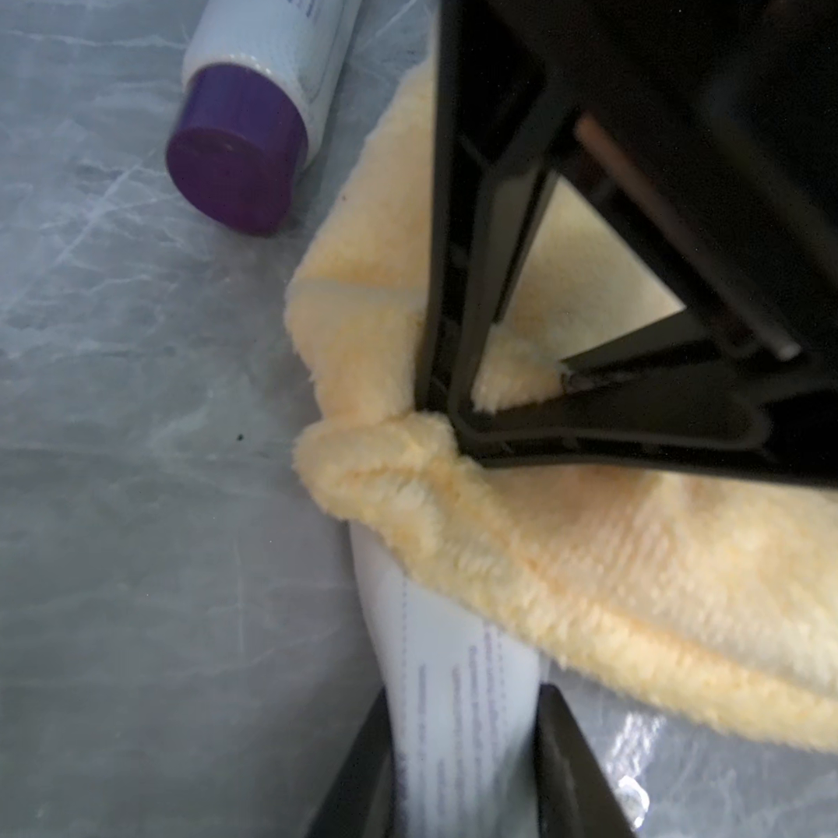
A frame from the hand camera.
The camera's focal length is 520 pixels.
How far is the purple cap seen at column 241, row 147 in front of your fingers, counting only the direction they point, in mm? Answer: 57 millimetres
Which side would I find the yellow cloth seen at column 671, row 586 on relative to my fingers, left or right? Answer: Right
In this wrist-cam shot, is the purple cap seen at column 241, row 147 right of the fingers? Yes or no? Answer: No
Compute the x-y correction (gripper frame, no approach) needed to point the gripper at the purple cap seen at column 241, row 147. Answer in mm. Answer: Left by 48 millimetres, then up by 86 millimetres
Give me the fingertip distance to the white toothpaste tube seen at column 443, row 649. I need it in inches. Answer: 0.8 inches
